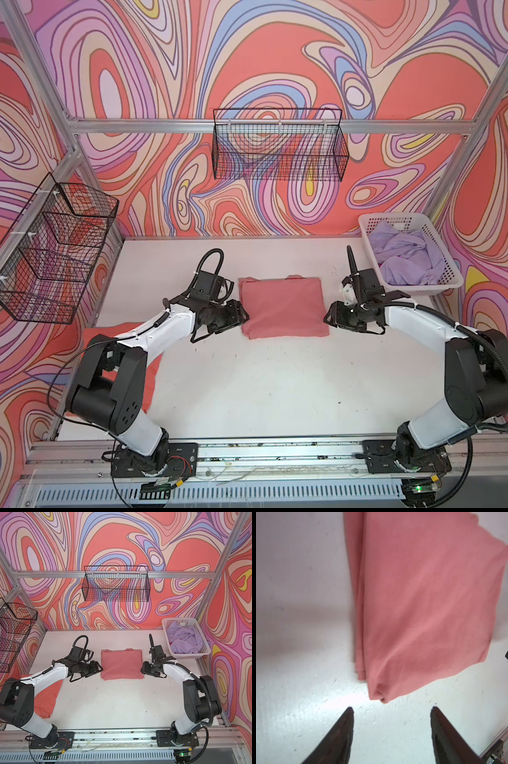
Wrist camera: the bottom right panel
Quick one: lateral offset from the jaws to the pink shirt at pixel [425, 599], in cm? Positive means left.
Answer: -4.0
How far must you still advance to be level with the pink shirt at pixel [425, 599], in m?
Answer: 0.098
